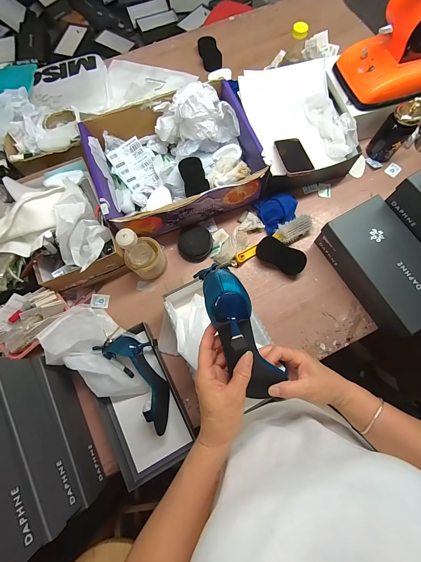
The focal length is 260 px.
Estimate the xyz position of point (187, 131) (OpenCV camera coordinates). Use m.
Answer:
(-0.056, -0.388, 0.665)

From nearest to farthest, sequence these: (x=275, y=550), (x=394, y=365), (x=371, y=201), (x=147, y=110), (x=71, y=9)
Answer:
(x=275, y=550)
(x=371, y=201)
(x=147, y=110)
(x=394, y=365)
(x=71, y=9)

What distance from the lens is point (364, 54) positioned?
622 mm

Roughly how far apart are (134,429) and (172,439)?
0.09m

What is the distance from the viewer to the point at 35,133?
709 millimetres

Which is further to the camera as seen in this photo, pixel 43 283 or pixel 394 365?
pixel 394 365

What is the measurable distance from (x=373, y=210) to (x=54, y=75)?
1.06 meters

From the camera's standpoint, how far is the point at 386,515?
0.21 meters

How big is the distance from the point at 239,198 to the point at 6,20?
243.8cm

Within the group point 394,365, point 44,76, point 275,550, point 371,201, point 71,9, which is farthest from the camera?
point 71,9

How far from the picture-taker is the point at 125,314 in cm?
69.2

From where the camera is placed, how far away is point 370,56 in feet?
2.04

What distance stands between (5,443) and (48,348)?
166mm

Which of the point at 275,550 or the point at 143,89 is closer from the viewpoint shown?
the point at 275,550

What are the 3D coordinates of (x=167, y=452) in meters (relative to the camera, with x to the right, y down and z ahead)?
(-0.093, 0.377, 0.598)

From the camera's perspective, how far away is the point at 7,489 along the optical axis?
1.306ft

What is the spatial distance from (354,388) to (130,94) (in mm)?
806

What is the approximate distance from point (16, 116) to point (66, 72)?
293mm

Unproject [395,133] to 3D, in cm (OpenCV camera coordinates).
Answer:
(50.0, -39.8, 66.9)

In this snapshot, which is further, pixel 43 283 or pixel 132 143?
pixel 132 143

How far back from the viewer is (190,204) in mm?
609

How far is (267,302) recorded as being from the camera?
0.67 meters

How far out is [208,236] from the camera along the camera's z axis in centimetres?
68.5
